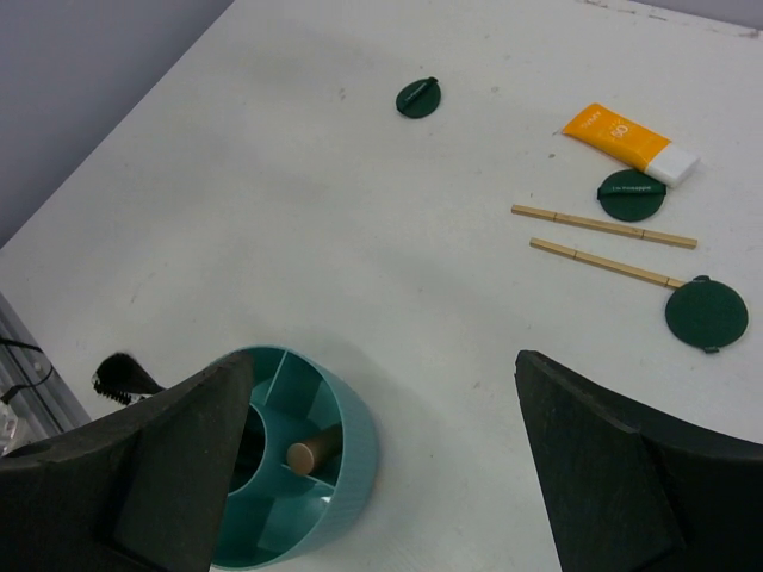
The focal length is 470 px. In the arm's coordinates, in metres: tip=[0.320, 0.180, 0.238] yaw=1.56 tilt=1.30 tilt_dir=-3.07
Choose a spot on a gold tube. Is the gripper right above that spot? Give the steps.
Gold tube: at (311, 452)
Spot straight below the gripper: (476, 451)
Gap right in the image ~ -0.093 m
Gap up in the image ~ -0.008 m
Image right, in the arm's axes = (cos(yaw), sin(yaw)) = (cos(1.56), sin(1.56)) = (0.011, 1.000)
Image up, in the arm's axes = (-sin(yaw), cos(yaw)) = (-1.000, 0.011)
Move = gap right * image right + gap up * image up = -0.093 * (0.011, 1.000) + (-0.008) * (-1.000, 0.011) = (0.007, -0.093) m
Target = tip + move = (0.320, 0.180) + (0.007, -0.093) = (0.327, 0.087) m
Length of the move = sqrt(0.007**2 + (-0.093)**2) = 0.093 m
Lined up (within 0.02 m)? 0.093 >= 0.02, so no
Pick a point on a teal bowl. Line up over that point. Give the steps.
Teal bowl: at (349, 445)
Spot straight below the gripper: (476, 451)
Gap right in the image ~ -0.075 m
Gap up in the image ~ -0.002 m
Image right, in the arm's axes = (cos(yaw), sin(yaw)) = (cos(1.56), sin(1.56)) = (0.011, 1.000)
Image up, in the arm's axes = (-sin(yaw), cos(yaw)) = (-1.000, 0.011)
Move = gap right * image right + gap up * image up = -0.075 * (0.011, 1.000) + (-0.002) * (-1.000, 0.011) = (0.001, -0.075) m
Target = tip + move = (0.320, 0.180) + (0.001, -0.075) = (0.321, 0.105) m
Length of the move = sqrt(0.001**2 + (-0.075)**2) = 0.075 m
Lined up before moving (within 0.02 m)? 0.075 >= 0.02, so no
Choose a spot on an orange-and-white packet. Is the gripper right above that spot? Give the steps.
Orange-and-white packet: at (630, 143)
Spot straight below the gripper: (476, 451)
Gap right in the image ~ 0.160 m
Gap up in the image ~ 0.249 m
Image right, in the arm's axes = (cos(yaw), sin(yaw)) = (cos(1.56), sin(1.56)) = (0.011, 1.000)
Image up, in the arm's axes = (-sin(yaw), cos(yaw)) = (-1.000, 0.011)
Move = gap right * image right + gap up * image up = 0.160 * (0.011, 1.000) + 0.249 * (-1.000, 0.011) = (-0.247, 0.163) m
Target = tip + move = (0.320, 0.180) + (-0.247, 0.163) = (0.073, 0.343) m
Length of the move = sqrt((-0.247)**2 + 0.163**2) = 0.296 m
Lined up (within 0.02 m)? 0.296 >= 0.02, so no
